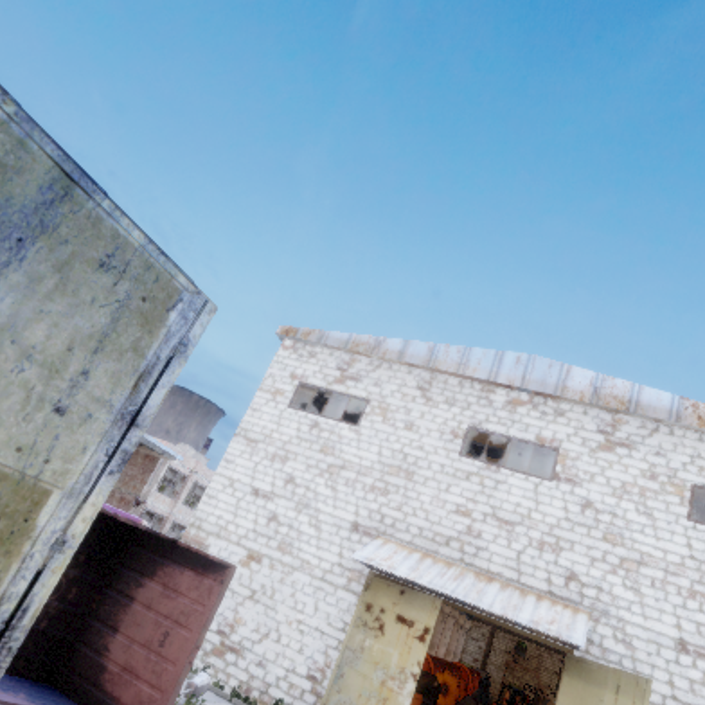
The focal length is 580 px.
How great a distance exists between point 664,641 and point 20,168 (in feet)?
55.6

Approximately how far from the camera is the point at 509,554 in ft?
52.7

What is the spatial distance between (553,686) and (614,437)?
179ft

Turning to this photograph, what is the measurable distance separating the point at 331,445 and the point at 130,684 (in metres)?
9.92

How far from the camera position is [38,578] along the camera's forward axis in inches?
66.3

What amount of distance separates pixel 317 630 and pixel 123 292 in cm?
1701

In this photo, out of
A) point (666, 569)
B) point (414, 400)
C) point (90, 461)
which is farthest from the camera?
point (414, 400)

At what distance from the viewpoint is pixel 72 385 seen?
1668 millimetres

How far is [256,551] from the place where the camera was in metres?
18.5

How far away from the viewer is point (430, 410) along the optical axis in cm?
1897

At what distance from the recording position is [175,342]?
76.8 inches

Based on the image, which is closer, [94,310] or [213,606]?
[94,310]

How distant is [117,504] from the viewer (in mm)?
44873

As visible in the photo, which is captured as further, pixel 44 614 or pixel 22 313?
pixel 44 614

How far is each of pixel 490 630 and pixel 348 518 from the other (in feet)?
178

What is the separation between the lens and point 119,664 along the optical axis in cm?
1075

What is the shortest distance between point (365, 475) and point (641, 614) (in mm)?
8421

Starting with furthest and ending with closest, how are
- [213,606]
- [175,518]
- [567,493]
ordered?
[175,518], [567,493], [213,606]

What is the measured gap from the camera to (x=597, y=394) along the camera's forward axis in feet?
56.4

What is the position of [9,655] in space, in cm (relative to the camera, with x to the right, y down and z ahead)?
(-92, 82, 165)

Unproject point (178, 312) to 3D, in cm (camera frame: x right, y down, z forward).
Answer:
(-57, -14, 194)

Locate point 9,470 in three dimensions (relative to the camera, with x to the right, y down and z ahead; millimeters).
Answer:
(-884, 303, 1561)

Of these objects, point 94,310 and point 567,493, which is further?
point 567,493
